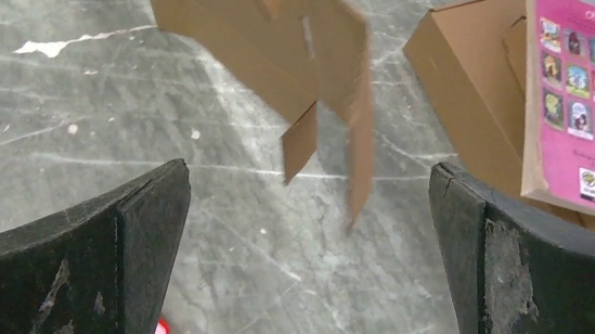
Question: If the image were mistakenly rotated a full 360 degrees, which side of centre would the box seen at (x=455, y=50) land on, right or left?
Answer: Right.

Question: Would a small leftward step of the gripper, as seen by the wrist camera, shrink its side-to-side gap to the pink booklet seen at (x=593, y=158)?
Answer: No.

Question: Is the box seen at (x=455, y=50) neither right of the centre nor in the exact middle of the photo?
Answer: No.

